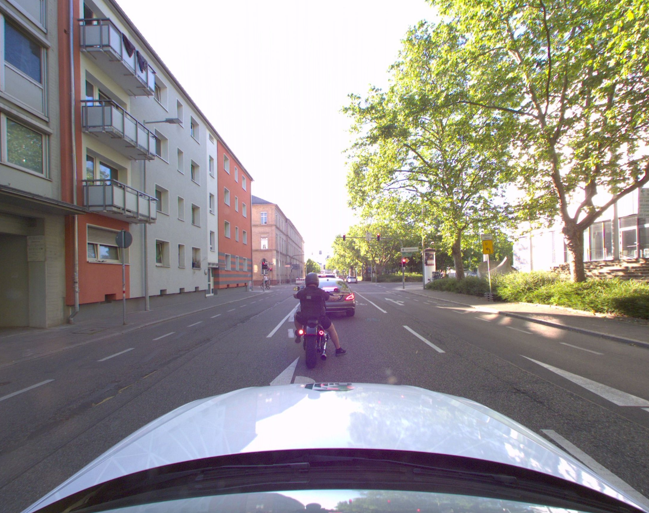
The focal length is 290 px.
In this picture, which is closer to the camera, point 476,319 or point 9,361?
point 9,361

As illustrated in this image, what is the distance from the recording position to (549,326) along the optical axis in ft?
27.5

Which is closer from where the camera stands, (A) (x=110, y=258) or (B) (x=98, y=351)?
(B) (x=98, y=351)

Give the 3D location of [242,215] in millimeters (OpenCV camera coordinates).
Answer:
(-8152, -4006, 28978)

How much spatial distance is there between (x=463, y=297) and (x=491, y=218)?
6939 mm

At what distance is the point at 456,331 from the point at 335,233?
6906 centimetres

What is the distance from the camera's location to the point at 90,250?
35.7 ft

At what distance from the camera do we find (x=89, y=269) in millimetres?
10236

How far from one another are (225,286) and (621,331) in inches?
886

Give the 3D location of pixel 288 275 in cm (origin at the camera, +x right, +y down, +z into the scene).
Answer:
(-764, 407, 6091)

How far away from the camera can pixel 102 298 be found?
35.2 ft

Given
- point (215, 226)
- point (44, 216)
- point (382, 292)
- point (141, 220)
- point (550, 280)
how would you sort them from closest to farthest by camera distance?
1. point (44, 216)
2. point (141, 220)
3. point (550, 280)
4. point (215, 226)
5. point (382, 292)

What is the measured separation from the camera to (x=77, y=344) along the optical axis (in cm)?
715

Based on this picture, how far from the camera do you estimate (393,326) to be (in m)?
8.31

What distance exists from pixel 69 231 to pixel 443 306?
14.9m

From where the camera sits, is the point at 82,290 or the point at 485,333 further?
the point at 82,290

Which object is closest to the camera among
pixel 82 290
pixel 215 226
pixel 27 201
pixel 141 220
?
pixel 27 201

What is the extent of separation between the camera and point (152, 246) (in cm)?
1397

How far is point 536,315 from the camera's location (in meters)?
9.73

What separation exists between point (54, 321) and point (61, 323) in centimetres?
21

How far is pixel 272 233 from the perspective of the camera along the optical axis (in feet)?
160

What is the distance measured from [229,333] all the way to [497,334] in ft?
23.0

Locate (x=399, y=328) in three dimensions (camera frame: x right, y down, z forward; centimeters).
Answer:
(215, 202, 808)
